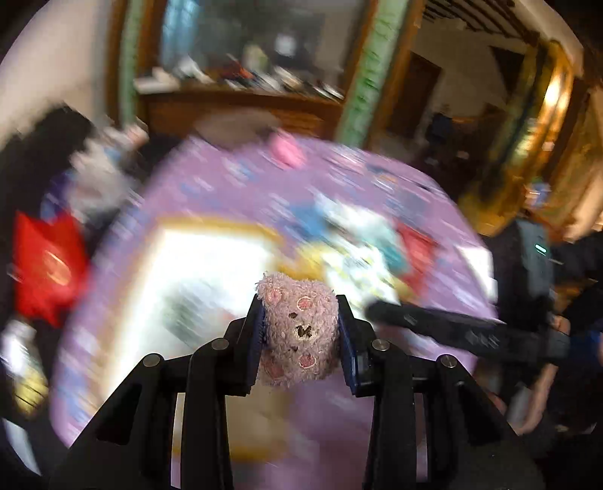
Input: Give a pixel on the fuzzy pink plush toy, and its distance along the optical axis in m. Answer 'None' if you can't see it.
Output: (x=300, y=332), 0.102 meters
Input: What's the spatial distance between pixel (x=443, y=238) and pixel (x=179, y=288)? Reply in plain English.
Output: Pixel (x=179, y=288) lies at a distance from pixel (x=443, y=238) of about 0.583 meters.
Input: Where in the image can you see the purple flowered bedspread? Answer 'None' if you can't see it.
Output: (x=226, y=170)
